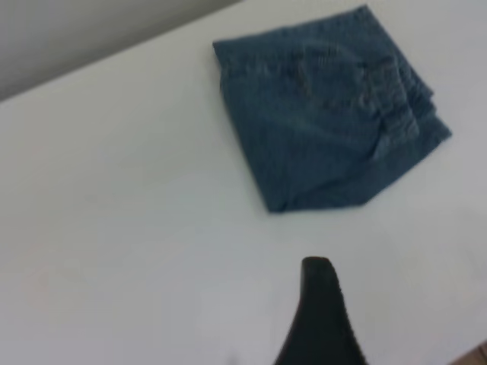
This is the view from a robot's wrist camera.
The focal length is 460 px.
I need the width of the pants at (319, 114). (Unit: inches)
10.6 in
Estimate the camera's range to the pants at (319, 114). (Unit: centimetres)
62.2 cm
